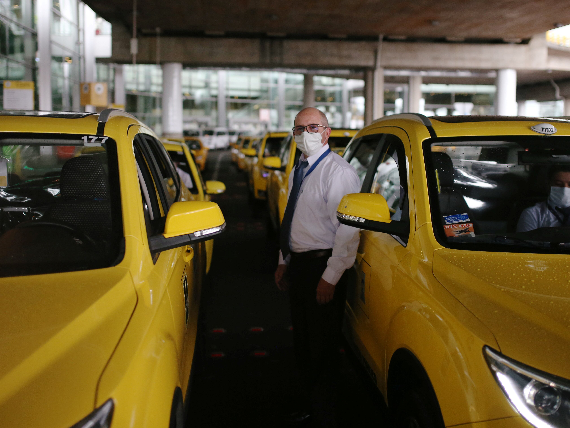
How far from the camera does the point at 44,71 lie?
18258 millimetres

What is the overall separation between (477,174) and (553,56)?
3726cm

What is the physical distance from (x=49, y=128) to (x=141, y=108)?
46620 mm

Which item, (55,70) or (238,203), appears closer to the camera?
(238,203)

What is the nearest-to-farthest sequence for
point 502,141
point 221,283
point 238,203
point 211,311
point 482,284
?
point 482,284 < point 502,141 < point 211,311 < point 221,283 < point 238,203

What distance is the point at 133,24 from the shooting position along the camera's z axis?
2258 cm

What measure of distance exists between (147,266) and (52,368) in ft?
2.45

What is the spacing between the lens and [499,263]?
235 centimetres

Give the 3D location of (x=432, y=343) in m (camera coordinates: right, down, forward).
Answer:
(0.58, 0.51, 2.02)

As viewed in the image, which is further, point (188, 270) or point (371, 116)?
point (371, 116)

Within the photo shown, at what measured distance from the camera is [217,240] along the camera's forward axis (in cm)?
919

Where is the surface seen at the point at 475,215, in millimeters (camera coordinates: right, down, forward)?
(1211, 9, 3257)

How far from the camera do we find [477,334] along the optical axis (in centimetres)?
181

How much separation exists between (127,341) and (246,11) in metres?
22.3

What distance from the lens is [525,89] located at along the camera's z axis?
4861 cm

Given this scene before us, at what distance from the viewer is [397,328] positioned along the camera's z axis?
2.44 metres

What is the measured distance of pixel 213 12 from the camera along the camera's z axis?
73.8 feet

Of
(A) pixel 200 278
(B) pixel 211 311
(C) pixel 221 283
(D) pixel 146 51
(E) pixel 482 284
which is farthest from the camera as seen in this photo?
(D) pixel 146 51

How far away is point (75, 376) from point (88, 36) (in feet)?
98.7

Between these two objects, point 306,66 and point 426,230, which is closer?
point 426,230

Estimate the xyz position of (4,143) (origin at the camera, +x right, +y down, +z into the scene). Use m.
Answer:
(-1.48, -0.37, 2.73)

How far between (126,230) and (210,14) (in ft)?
74.3

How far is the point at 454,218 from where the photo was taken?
2.77m
